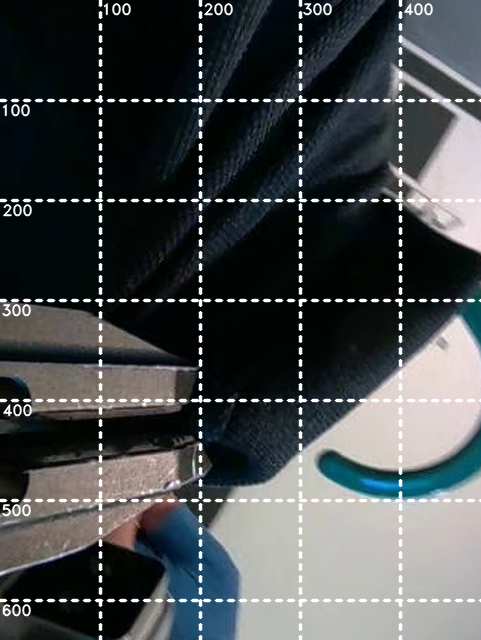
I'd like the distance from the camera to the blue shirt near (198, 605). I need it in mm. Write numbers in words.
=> nine hundred forty millimetres
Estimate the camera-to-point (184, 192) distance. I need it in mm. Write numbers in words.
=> ninety-three millimetres
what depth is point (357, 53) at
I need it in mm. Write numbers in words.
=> one hundred four millimetres
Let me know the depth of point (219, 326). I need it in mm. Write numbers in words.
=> one hundred three millimetres
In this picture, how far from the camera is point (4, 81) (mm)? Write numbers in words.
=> one hundred six millimetres
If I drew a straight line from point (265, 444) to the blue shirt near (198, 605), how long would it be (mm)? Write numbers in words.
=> nine hundred seventy millimetres
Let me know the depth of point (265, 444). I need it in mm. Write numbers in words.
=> ninety-two millimetres
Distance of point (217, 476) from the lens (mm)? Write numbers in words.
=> ninety-five millimetres
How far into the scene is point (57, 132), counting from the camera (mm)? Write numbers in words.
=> one hundred three millimetres
